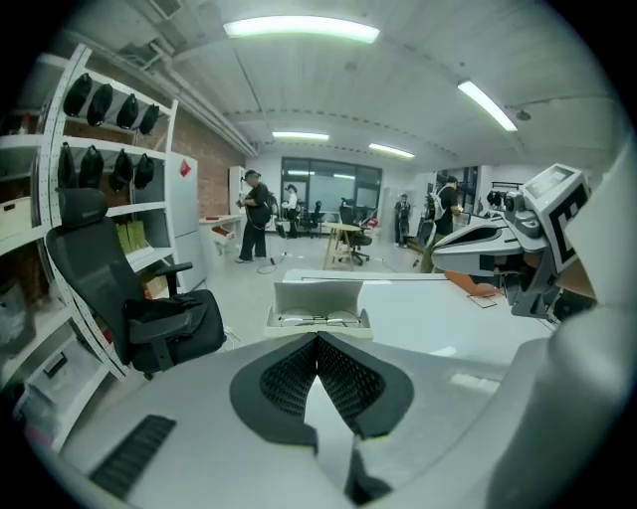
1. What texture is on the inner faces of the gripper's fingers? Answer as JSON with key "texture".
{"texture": "grid of small holes or bumps"}
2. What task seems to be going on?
The gripper seems to be handling or approaching a pair of glasses in an open box on the white table.
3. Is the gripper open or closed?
Closed or nearly closed at the tips
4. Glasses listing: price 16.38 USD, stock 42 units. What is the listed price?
The listed price is 16.38 USD.
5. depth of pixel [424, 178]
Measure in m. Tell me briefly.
It's 4.35 m away.
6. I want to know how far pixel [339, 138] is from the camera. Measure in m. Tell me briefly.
I'd say 3.41 m.
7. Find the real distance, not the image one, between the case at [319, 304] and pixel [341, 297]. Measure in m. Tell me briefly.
About 0.04 m.
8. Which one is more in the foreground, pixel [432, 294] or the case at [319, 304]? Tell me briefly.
Closer: the case at [319, 304]
